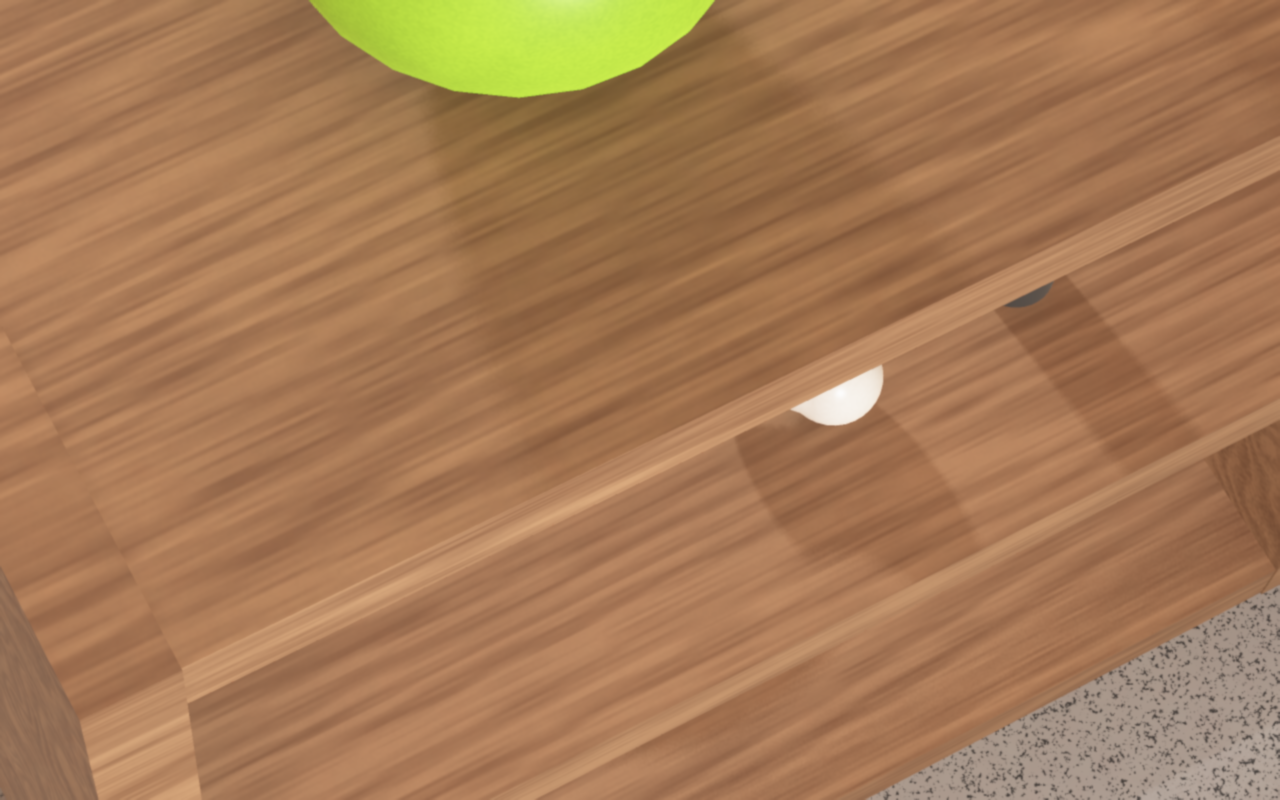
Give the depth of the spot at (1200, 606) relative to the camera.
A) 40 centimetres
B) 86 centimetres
B
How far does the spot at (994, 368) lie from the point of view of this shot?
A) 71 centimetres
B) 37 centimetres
A
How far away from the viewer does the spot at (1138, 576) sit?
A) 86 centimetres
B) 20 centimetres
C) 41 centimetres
A
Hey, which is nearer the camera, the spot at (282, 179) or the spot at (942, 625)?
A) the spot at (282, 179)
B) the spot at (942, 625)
A
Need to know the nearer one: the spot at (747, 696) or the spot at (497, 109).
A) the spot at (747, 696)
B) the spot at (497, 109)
B
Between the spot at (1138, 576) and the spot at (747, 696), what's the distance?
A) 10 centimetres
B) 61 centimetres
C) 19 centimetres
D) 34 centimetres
A
